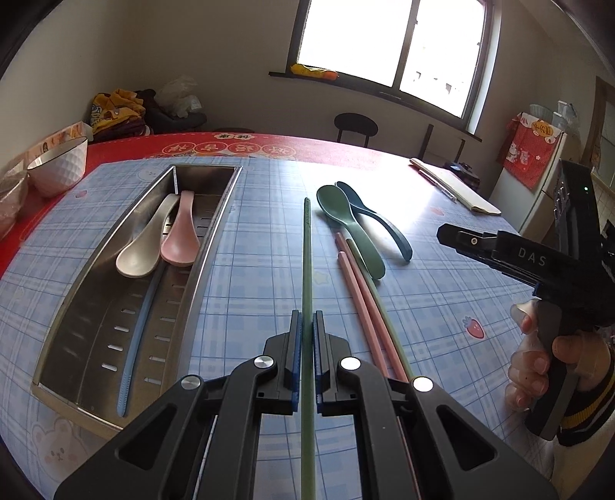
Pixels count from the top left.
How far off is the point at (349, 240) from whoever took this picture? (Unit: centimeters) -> 23.9 centimeters
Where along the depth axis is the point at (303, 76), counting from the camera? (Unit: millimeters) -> 969 millimeters
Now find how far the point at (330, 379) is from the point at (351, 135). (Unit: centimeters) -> 135.9 centimeters
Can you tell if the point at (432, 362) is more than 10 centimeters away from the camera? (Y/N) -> Y
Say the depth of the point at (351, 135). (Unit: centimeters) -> 119.7 centimeters
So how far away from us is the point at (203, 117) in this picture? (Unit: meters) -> 0.919 meters
